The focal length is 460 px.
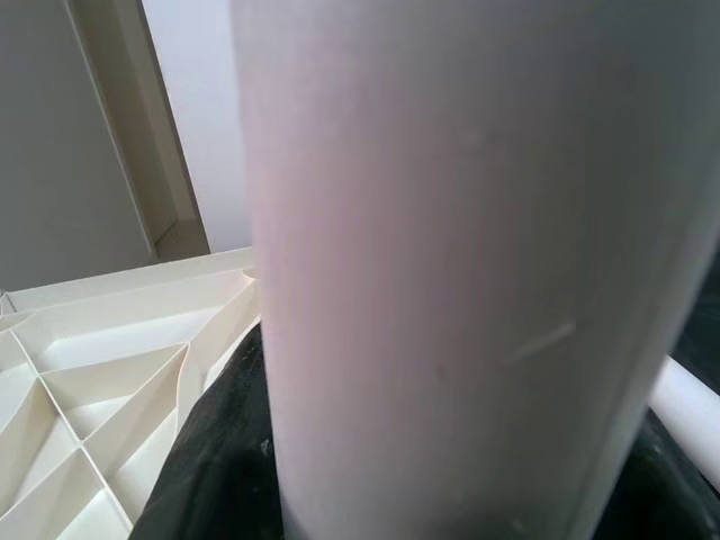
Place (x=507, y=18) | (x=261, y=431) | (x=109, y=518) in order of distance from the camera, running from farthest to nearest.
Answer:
(x=109, y=518)
(x=261, y=431)
(x=507, y=18)

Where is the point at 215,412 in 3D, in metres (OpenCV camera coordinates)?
(-0.019, 0.020, 0.061)

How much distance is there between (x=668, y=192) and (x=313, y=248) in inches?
1.45

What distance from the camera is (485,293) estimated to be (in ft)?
0.15

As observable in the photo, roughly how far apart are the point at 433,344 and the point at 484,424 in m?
0.01

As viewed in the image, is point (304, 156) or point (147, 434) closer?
point (304, 156)

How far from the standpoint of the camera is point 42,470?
0.26 metres

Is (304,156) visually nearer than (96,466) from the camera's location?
Yes

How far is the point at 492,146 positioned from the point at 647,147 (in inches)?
0.58

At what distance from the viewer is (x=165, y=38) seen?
1.589 ft

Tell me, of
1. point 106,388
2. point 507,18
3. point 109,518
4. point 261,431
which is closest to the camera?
point 507,18

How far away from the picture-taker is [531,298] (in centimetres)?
4.7

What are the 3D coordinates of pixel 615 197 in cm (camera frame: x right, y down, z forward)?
(2.5, -0.6, 4.3)

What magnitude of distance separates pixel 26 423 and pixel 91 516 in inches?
3.95

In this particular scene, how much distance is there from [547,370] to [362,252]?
0.02m

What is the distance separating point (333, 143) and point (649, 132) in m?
0.03

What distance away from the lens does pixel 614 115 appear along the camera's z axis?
0.132 ft

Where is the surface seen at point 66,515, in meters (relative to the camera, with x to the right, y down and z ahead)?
(-0.146, 0.127, 0.229)

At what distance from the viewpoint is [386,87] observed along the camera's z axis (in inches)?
1.62

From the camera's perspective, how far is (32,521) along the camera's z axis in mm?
225

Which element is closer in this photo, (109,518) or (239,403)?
(239,403)

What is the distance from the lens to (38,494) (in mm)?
230

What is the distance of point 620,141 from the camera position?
41 millimetres
